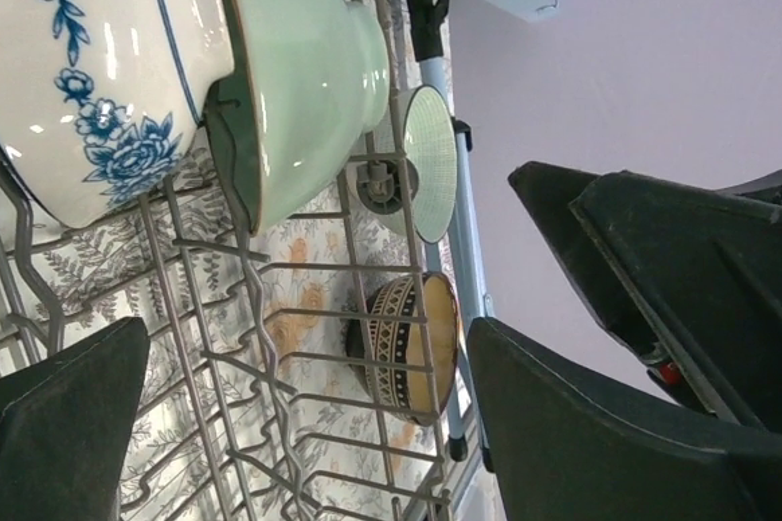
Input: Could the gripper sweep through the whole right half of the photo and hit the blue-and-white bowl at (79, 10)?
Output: No
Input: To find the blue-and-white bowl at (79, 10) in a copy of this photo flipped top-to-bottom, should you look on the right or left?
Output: Left
